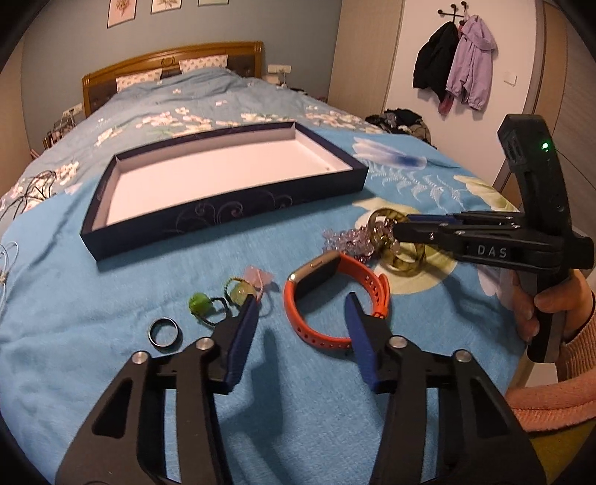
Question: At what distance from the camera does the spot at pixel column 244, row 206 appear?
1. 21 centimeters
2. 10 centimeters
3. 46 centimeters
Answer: 1. 21 centimeters

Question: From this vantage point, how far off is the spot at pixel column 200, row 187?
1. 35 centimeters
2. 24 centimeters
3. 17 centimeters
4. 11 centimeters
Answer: 2. 24 centimeters

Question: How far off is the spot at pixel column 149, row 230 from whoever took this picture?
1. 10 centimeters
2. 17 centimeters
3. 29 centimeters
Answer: 2. 17 centimeters

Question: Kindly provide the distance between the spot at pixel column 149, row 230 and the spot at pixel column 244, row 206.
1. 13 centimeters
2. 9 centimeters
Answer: 2. 9 centimeters

